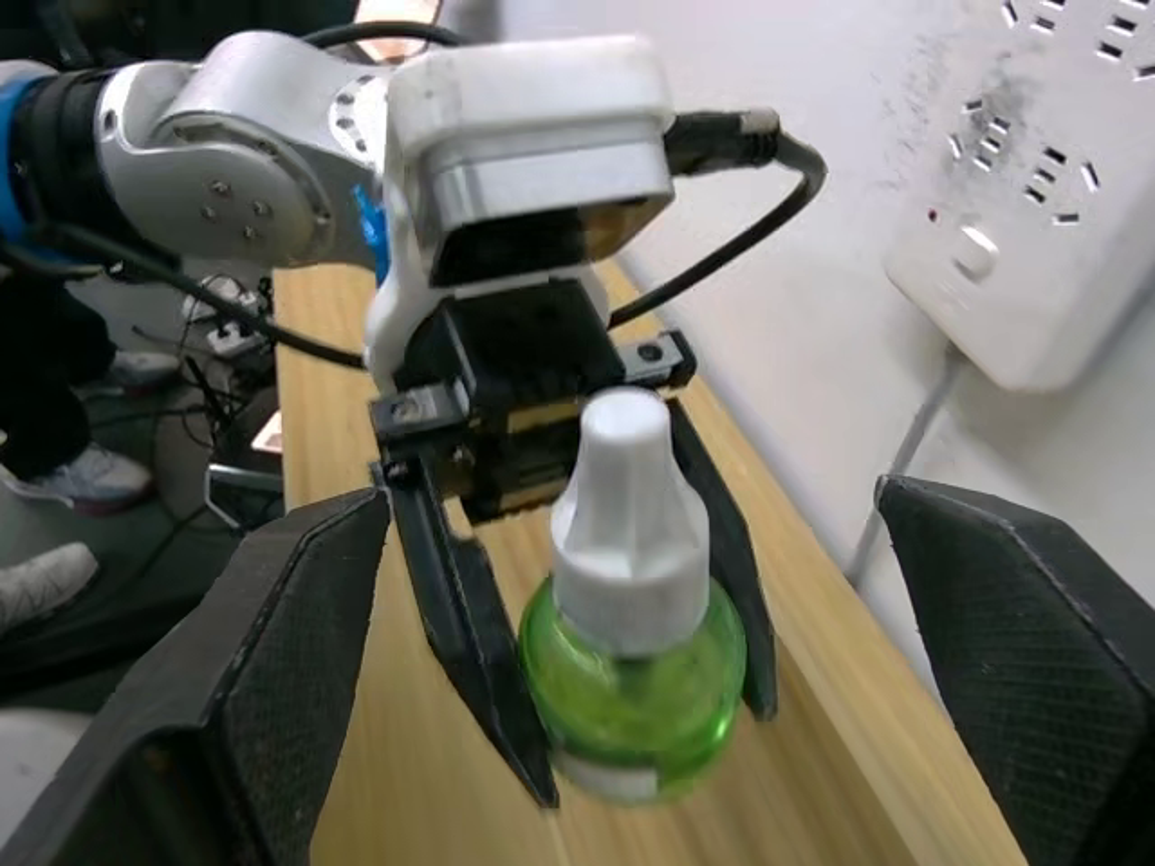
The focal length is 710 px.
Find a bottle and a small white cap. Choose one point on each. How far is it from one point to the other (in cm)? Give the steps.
Bottle: at (632, 641), depth ≈ 11.0 cm
Small white cap: at (627, 524), depth ≈ 9.9 cm
Gap across the image ≈ 2.0 cm
Depth gap = 11.0 - 9.9 = 1.1 cm
Total distance = √(gap across the image² + depth gap²) = √(2.0² + 1.1²) = 2.3 cm
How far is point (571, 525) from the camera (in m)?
0.10
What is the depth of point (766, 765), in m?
0.32
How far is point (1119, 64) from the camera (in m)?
0.19
